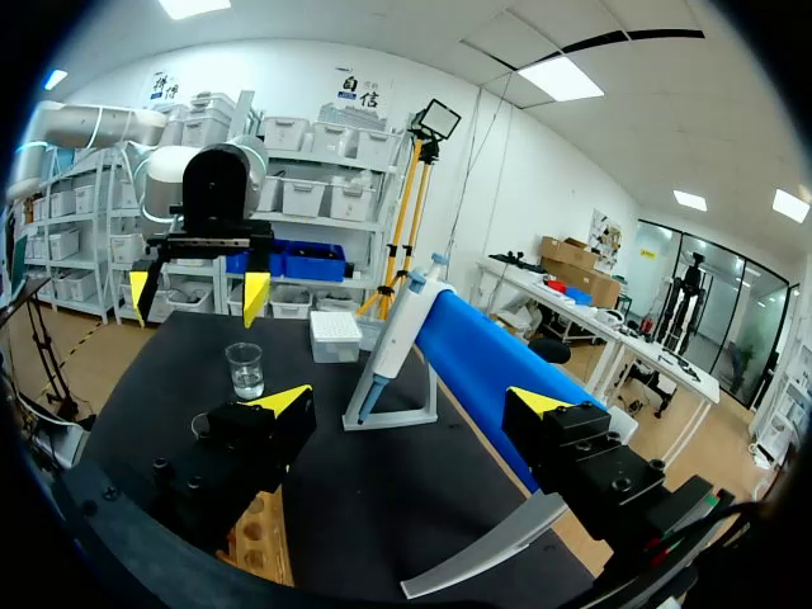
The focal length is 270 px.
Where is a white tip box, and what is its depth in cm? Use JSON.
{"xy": [335, 338], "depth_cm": 54.1}
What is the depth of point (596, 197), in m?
3.22
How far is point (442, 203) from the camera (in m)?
2.46
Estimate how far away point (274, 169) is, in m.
1.74
